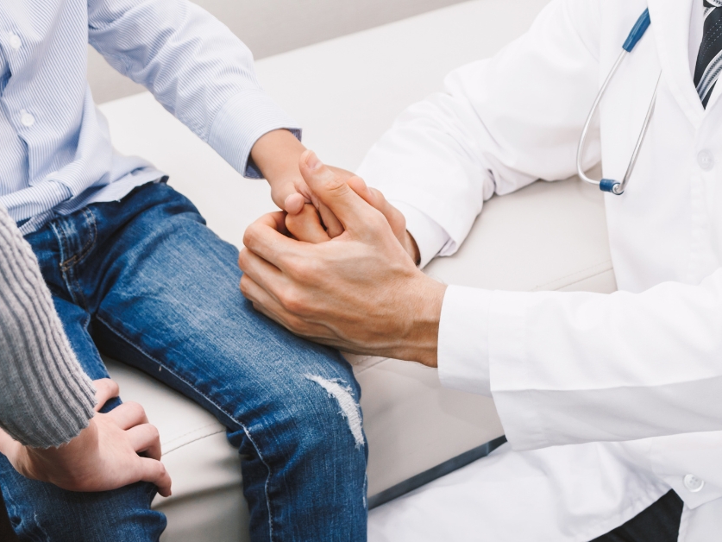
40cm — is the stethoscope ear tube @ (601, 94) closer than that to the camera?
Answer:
No.
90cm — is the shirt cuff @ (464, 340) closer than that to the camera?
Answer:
Yes.
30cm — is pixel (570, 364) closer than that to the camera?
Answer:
No.
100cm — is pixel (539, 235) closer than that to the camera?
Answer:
Yes.
